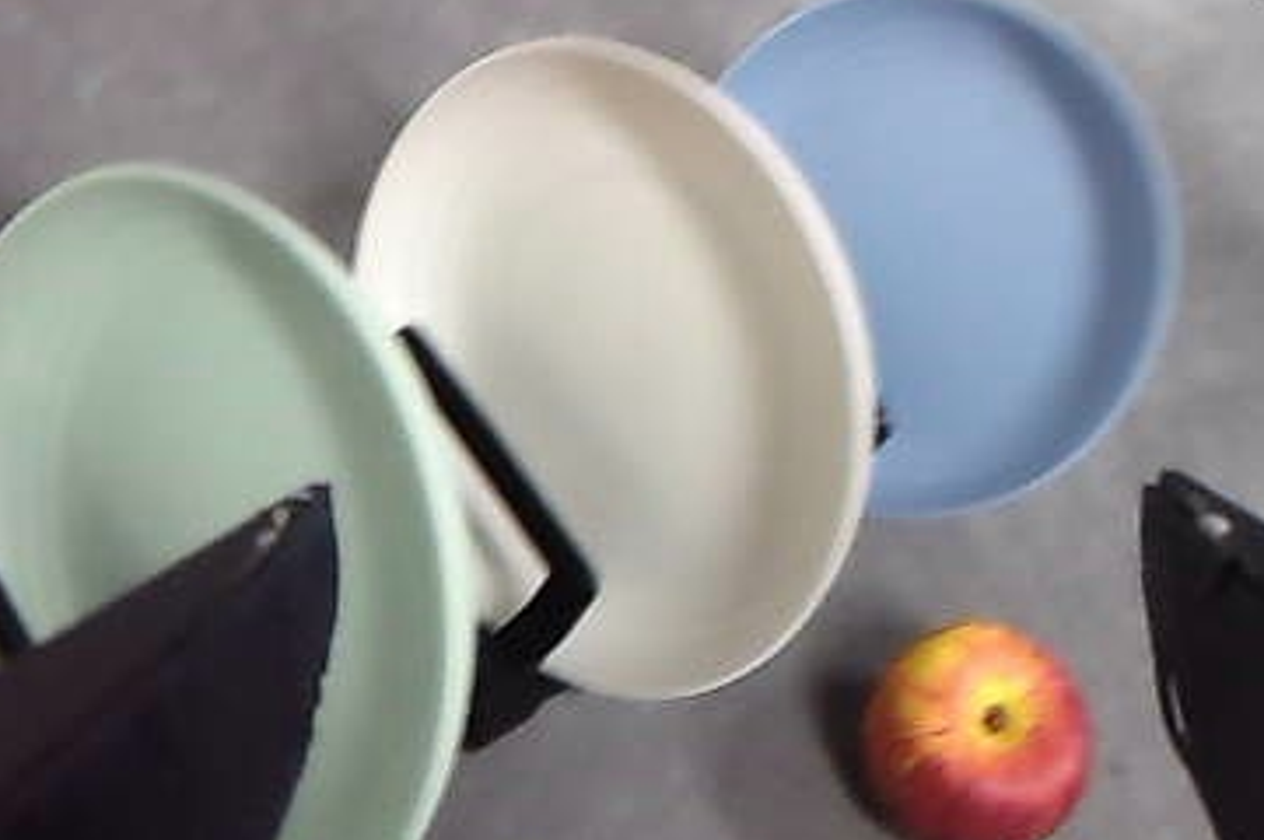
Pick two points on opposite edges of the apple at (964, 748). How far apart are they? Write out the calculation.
Real size ~ 7.5 cm
Edge pixels: (872, 794), (1076, 693)
Apparent size = sqrt((1076 - 872)**2 + (794 - 693)**2) = 228 px
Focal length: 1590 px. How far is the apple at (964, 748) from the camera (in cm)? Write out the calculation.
Distance from the camera = focal length * real size / apparent size = 1590 * 7.5 / 228 = 52.3 cm
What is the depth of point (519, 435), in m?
0.52
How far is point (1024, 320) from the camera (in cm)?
57.6
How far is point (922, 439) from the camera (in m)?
0.58
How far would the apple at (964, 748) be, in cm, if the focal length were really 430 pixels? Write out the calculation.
Distance from the camera = focal length * real size / apparent size = 430 * 7.5 / 228 = 14.1 cm
